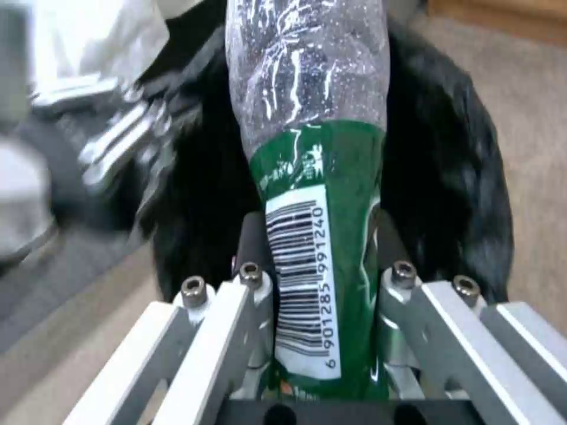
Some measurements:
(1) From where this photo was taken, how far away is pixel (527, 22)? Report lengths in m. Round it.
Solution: about 0.70 meters
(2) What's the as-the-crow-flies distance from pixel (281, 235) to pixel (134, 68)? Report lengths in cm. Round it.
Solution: about 47 centimeters
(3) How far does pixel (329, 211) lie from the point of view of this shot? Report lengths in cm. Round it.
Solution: about 9 centimeters
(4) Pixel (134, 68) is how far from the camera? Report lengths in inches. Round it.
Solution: about 18 inches
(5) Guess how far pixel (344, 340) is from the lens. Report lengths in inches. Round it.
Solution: about 3 inches
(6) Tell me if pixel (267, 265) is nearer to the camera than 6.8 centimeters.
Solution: no
